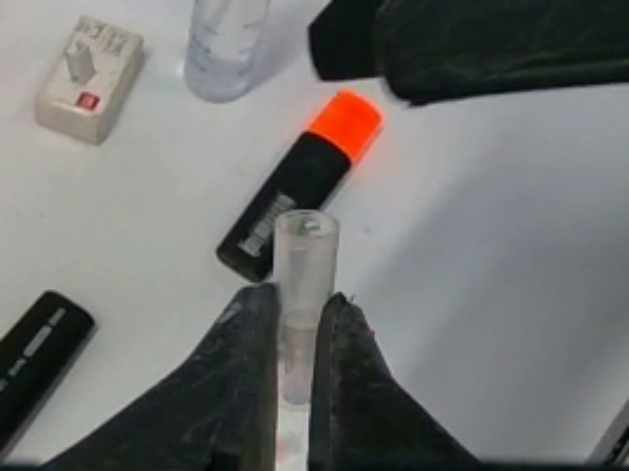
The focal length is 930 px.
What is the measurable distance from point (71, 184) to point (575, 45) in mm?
310

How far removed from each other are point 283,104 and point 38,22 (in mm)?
121

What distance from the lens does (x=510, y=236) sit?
1.427 feet

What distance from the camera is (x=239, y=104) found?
43.6 cm

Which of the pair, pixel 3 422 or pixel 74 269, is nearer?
pixel 3 422

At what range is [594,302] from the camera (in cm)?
42.8

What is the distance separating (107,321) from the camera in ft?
1.22

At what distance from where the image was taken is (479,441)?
38.3 centimetres

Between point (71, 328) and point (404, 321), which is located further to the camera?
point (404, 321)

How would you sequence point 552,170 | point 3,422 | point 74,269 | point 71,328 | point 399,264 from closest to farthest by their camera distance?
1. point 3,422
2. point 71,328
3. point 74,269
4. point 399,264
5. point 552,170

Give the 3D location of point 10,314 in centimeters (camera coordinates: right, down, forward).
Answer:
(-11.9, 3.1, 36.5)

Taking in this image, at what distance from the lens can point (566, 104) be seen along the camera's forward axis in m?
0.48

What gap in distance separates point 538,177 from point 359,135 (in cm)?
9.7

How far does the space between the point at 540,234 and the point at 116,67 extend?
21.1cm

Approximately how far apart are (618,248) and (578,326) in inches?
2.01

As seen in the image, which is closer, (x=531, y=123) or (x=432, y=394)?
(x=432, y=394)

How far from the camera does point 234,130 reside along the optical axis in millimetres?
429

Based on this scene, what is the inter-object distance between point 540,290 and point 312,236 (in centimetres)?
29.9

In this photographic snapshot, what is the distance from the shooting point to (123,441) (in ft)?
0.29

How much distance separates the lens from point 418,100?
0.397 feet

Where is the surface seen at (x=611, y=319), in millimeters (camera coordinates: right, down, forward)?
(138, 39, 426)

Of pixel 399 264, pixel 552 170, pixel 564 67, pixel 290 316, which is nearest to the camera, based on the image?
pixel 564 67

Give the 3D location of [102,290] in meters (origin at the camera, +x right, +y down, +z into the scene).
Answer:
(-0.086, 0.022, 0.378)
